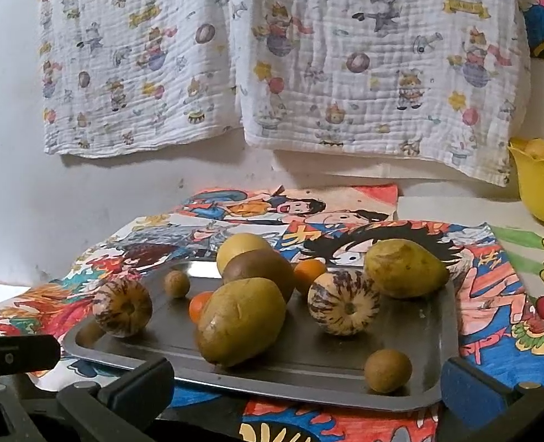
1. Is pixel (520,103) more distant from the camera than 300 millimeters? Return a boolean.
true
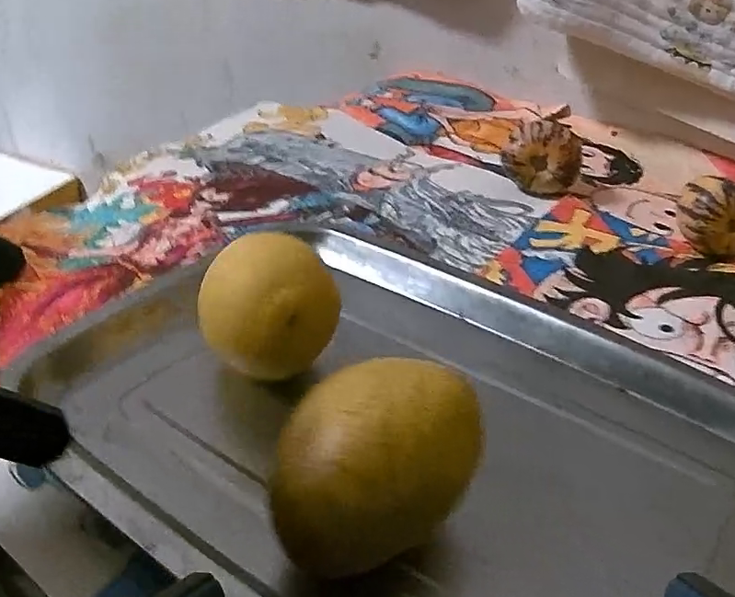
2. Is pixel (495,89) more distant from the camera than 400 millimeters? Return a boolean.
true
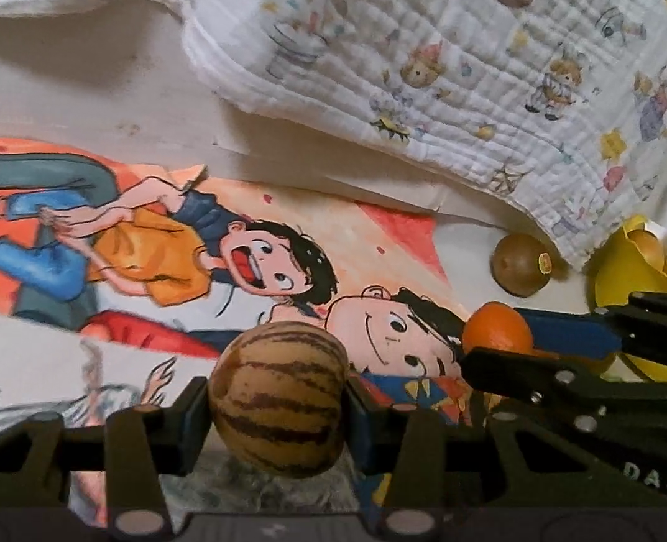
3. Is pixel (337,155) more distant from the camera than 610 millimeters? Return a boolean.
false
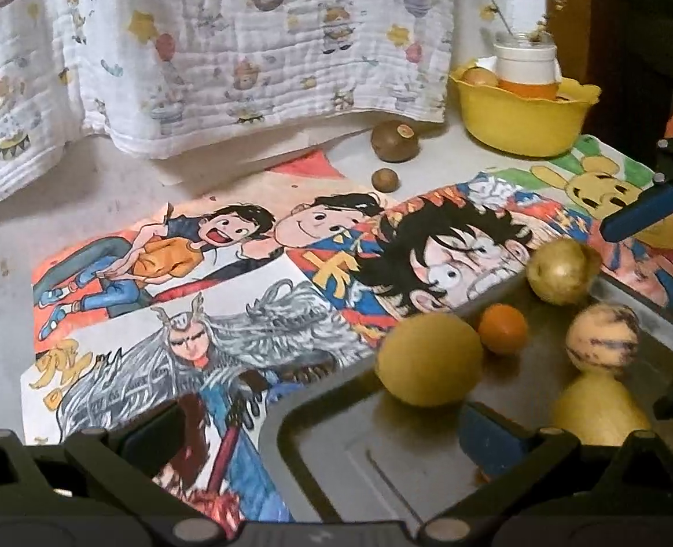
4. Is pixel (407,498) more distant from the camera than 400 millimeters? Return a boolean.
false
